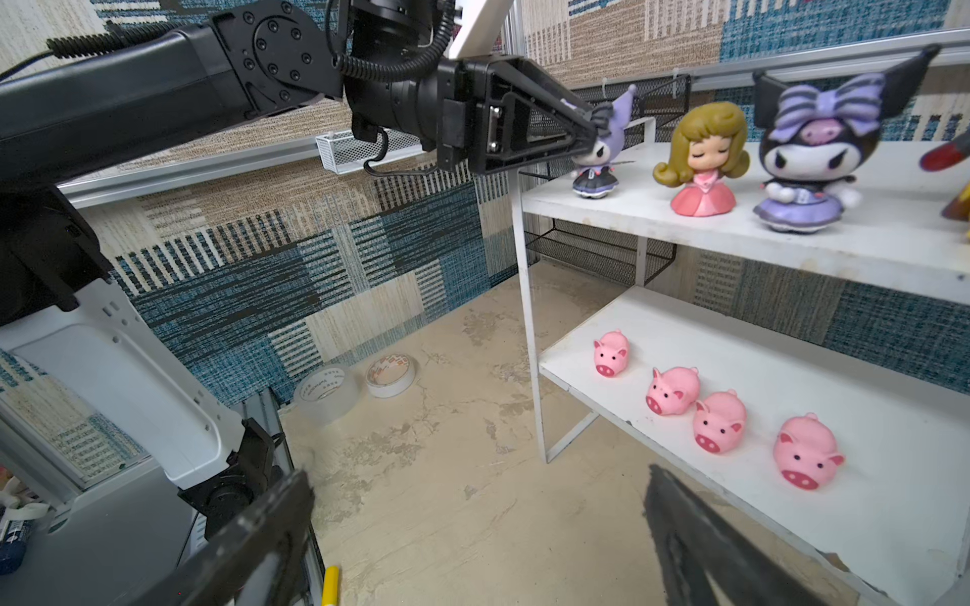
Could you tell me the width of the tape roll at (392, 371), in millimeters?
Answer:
Around 91 millimeters, I'd say.
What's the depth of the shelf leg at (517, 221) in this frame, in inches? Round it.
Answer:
12 inches or so.
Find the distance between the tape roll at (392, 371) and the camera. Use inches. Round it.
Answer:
About 25 inches from the camera.
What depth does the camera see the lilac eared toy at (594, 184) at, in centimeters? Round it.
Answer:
I'd estimate 25 centimeters.
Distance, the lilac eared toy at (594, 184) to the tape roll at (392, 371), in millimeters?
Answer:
They're about 514 millimeters apart.
